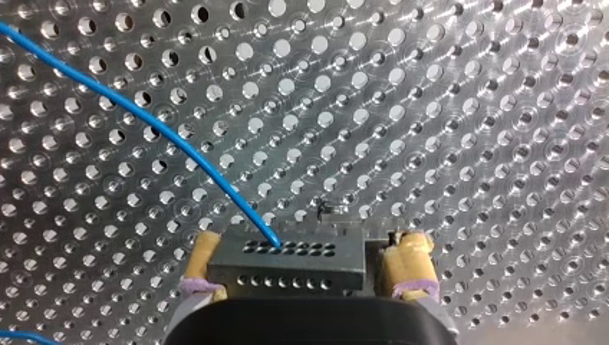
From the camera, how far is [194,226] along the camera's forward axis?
0.890 feet

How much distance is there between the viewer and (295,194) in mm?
262

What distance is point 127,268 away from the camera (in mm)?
284

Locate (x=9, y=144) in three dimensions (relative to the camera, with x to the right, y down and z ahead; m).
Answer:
(-0.173, -0.023, 0.252)

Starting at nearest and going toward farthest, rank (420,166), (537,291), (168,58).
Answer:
(168,58) < (420,166) < (537,291)

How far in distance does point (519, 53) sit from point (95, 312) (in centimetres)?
30.9

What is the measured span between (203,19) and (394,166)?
0.132 meters

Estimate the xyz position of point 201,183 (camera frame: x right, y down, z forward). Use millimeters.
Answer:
(-63, -1, 260)

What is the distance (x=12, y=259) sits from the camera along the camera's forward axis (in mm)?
282

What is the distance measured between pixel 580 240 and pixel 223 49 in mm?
245

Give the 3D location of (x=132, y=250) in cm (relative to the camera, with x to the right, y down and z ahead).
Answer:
(-11.1, 4.2, 27.9)

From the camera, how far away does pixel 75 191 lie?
263 millimetres

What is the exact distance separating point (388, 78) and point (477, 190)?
0.088 metres

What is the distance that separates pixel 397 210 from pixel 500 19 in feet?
0.389

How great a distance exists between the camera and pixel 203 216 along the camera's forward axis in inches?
10.57

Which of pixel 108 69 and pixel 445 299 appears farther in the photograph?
pixel 445 299

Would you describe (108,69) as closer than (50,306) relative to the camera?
Yes

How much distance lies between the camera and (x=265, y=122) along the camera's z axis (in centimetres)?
24.5

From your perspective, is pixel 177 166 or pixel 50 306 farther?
pixel 50 306

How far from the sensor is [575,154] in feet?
0.822

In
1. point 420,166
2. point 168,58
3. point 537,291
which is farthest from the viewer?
point 537,291

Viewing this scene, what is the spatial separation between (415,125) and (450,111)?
0.79 inches

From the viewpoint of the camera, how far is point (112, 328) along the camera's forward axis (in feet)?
0.995
